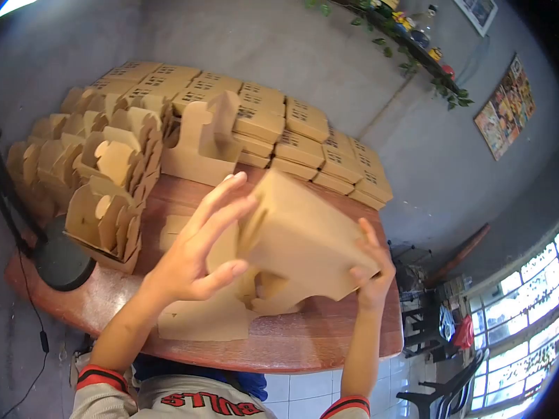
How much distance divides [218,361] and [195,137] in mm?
443

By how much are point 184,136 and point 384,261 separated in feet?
1.412

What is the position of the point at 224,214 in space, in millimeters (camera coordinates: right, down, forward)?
(-52, 5, 199)

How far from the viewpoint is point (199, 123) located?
1.249 ft

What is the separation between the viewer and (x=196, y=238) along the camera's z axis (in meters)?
0.194

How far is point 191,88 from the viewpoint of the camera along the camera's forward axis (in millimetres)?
503

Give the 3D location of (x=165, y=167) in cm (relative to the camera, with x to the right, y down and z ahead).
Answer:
(-27.5, -10.5, 46.2)

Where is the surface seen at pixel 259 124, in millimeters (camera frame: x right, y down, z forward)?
(-48, -215, 514)

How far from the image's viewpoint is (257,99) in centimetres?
58.7

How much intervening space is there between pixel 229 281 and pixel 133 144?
0.275m

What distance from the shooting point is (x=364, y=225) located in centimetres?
31.2

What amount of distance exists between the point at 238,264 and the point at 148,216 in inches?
13.67

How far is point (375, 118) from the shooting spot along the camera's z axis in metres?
0.733

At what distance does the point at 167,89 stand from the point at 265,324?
0.630m

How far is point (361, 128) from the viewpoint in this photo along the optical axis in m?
0.768

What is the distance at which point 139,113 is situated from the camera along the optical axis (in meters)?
0.338

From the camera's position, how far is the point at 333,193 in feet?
2.343
